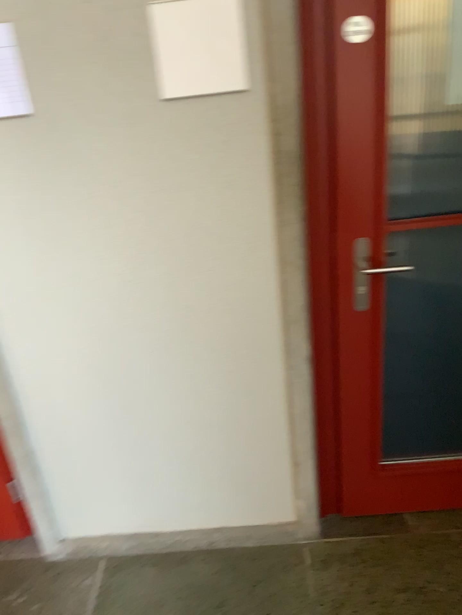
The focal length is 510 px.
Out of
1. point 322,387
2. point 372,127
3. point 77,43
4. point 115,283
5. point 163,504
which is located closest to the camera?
point 77,43

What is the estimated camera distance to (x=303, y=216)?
146 centimetres

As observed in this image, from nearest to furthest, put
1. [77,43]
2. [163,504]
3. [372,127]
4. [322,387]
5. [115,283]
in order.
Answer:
[77,43]
[372,127]
[115,283]
[322,387]
[163,504]

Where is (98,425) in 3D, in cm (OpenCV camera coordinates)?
(-42, 40, 164)

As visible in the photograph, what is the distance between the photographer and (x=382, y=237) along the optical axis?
1.45 metres

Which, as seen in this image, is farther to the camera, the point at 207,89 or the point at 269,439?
the point at 269,439

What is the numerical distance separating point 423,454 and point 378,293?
2.22 ft

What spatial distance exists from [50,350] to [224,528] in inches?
35.1

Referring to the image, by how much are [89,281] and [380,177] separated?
0.85 m

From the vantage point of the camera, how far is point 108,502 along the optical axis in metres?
1.78

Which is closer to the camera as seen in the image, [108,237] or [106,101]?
[106,101]

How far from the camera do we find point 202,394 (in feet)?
5.27

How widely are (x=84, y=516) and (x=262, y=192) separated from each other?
129 centimetres

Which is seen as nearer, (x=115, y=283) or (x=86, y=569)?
(x=115, y=283)

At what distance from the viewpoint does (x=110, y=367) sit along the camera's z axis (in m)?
1.56

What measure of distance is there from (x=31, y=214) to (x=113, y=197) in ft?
0.74

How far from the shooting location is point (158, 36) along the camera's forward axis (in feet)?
3.92

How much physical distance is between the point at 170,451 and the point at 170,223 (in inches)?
30.6

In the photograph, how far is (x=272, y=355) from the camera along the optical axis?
155cm

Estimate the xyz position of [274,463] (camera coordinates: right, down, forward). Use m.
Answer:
(0.15, 0.55, 1.72)

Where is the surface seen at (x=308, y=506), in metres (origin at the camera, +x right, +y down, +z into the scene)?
(0.27, 0.72, 1.77)

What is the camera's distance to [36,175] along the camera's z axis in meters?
1.32

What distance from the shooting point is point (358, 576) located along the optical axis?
1666 mm
